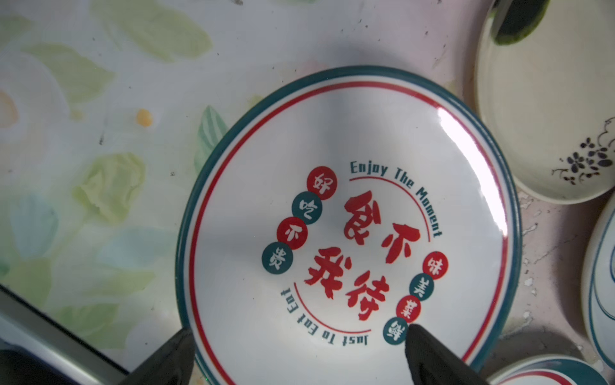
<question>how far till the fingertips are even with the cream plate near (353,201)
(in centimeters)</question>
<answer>6.3 centimeters</answer>
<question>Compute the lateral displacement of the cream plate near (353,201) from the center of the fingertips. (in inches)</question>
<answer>Right 1.4 inches</answer>
